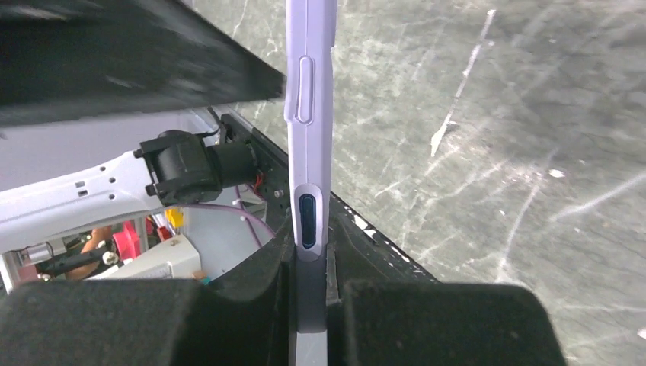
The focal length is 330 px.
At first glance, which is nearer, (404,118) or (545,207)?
(545,207)

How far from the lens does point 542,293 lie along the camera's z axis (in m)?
0.234

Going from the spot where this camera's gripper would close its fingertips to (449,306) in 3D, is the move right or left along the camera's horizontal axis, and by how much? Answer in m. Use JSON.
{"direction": "right", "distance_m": 0.018}

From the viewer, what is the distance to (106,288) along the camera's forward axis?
34 mm

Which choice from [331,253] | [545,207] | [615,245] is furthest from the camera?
[545,207]

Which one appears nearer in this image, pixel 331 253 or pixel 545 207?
pixel 331 253

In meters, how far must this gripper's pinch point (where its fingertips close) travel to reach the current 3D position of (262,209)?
0.373

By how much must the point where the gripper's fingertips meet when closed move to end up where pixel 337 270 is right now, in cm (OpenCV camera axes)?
(0.8, 0.5, -6.3)

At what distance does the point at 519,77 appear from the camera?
21.7 centimetres

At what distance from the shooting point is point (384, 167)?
319 mm

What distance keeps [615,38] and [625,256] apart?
125 millimetres

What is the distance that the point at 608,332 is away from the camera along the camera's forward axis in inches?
8.23

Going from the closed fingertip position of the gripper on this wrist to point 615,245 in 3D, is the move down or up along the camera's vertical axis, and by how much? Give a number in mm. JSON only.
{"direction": "down", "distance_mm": 20}

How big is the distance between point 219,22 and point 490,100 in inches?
16.85

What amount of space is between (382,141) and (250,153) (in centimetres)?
22.6

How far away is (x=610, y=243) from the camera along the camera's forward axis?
0.199 meters

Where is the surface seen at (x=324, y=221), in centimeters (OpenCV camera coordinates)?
(-0.1, 1.2, 10.3)

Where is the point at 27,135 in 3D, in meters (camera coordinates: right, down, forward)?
(-0.497, -0.076, 0.538)

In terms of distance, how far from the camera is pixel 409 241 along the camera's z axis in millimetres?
315

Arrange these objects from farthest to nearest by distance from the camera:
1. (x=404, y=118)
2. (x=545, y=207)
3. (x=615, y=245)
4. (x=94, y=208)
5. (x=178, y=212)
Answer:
1. (x=178, y=212)
2. (x=94, y=208)
3. (x=404, y=118)
4. (x=545, y=207)
5. (x=615, y=245)

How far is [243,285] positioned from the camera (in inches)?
2.92

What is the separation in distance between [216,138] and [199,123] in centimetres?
8.6

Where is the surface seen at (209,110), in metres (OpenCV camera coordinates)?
(-0.204, -0.120, 0.561)

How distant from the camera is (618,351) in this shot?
0.681ft

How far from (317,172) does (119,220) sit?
38.9cm

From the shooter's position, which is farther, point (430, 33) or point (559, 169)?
point (430, 33)

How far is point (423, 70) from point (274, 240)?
213mm
